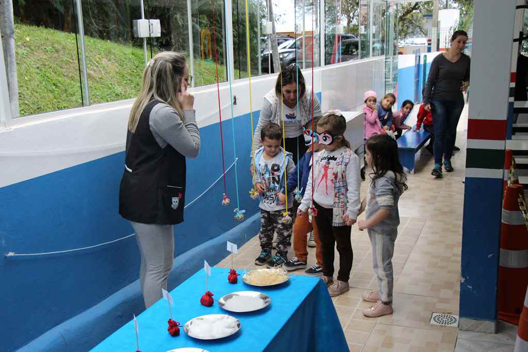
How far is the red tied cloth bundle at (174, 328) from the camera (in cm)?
233.2
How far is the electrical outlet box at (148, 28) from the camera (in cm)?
423.0
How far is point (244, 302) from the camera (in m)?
2.637
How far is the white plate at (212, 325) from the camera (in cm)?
238.1
